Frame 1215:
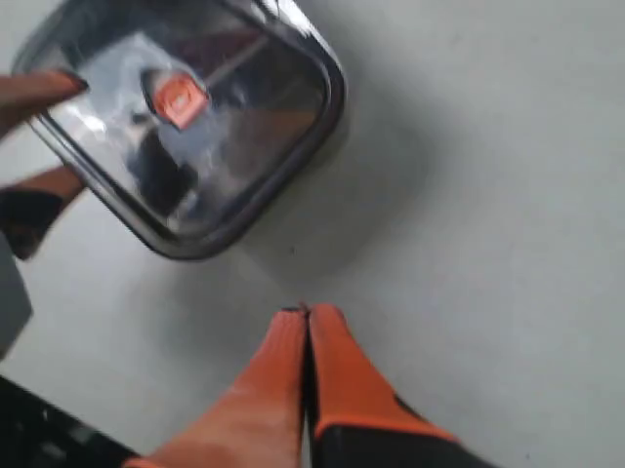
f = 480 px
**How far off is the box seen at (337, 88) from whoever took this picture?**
roughly 10.8 in

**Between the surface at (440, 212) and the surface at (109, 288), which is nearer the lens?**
the surface at (440, 212)

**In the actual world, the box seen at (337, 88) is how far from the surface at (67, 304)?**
roughly 10.5 in

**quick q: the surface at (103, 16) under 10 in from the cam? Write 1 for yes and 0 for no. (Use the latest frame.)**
0

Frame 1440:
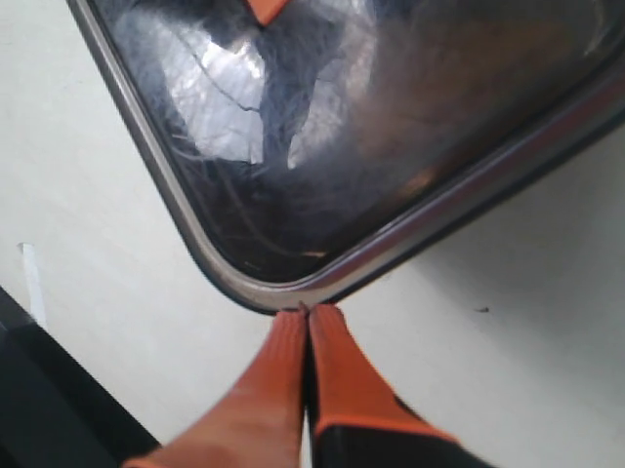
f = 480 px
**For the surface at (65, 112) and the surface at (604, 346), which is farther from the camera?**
the surface at (65, 112)

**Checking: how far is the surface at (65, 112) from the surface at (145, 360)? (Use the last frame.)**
roughly 7.2 in

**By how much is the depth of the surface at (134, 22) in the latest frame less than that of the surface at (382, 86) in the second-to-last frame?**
6.7 in

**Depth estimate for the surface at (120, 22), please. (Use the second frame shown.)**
roughly 6.6 in

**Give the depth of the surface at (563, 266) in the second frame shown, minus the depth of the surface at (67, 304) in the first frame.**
-8.3 in

